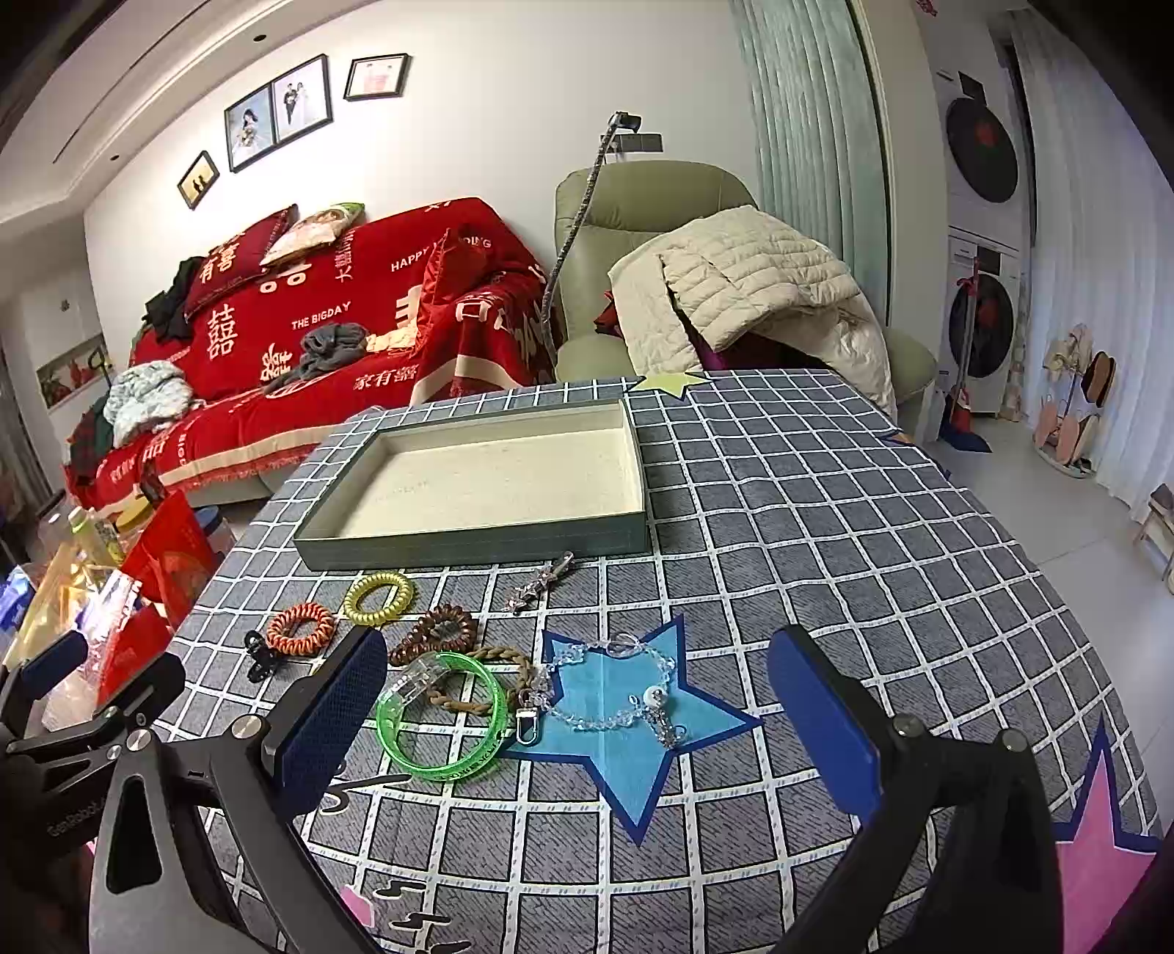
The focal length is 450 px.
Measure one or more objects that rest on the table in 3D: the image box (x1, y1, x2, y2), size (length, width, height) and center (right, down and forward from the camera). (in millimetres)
green plastic bracelet: [375, 652, 511, 782], [73, 68, 20], [-75, 130, 206] mm

